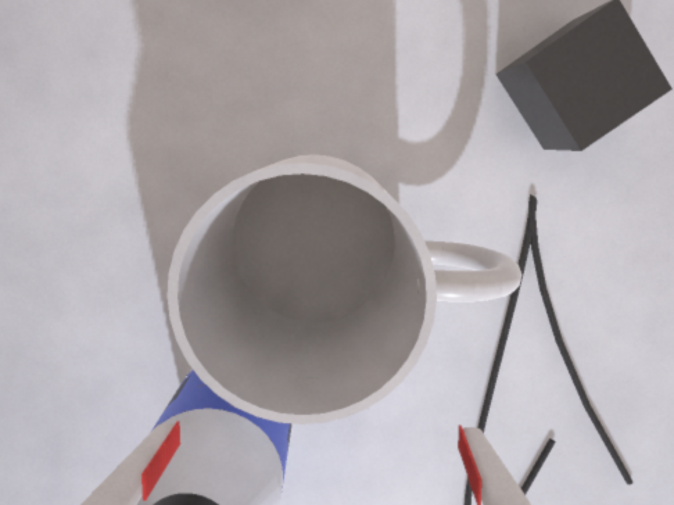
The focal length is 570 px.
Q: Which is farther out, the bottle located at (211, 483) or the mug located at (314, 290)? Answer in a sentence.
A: Of the two, the bottle located at (211, 483) and the mug located at (314, 290), the farther is the mug.
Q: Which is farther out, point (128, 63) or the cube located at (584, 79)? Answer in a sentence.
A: Of the two, point (128, 63) and the cube located at (584, 79), the farther is point (128, 63).
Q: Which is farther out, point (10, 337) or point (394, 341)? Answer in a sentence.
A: Of the two, point (10, 337) and point (394, 341), the farther is point (10, 337).
